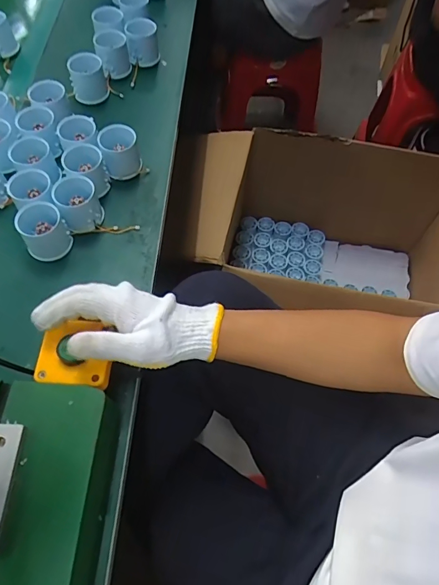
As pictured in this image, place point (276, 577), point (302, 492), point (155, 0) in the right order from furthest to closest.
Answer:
point (155, 0), point (302, 492), point (276, 577)

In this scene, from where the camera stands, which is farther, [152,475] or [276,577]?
[152,475]

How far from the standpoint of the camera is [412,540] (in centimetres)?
34.8

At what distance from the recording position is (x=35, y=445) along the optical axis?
0.35m

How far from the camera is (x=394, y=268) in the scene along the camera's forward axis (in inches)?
54.85

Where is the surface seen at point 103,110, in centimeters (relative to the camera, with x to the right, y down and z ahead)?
(-18.9, -29.8, 67.3)

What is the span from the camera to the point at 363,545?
400mm

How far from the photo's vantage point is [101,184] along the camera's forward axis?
0.57 m

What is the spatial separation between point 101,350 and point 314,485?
1.058 feet

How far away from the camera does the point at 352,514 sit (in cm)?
43.1

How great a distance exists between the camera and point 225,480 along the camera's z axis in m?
0.56

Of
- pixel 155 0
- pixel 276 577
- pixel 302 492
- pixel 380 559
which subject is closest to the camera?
pixel 380 559

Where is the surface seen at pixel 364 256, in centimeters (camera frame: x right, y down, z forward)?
(49.1, -12.1, 139.6)

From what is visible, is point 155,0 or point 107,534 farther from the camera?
point 155,0

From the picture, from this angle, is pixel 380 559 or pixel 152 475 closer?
pixel 380 559

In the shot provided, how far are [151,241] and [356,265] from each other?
3.348 feet

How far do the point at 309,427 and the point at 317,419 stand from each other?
1.5 cm

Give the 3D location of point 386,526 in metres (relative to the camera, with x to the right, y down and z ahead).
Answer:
(0.158, 0.222, 0.390)

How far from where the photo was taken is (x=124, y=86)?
2.250 feet

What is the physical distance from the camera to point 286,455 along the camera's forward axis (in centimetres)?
52.1

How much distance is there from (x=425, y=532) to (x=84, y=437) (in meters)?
0.29

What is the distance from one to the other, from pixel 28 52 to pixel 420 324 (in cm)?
79.0

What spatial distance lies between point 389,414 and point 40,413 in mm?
378
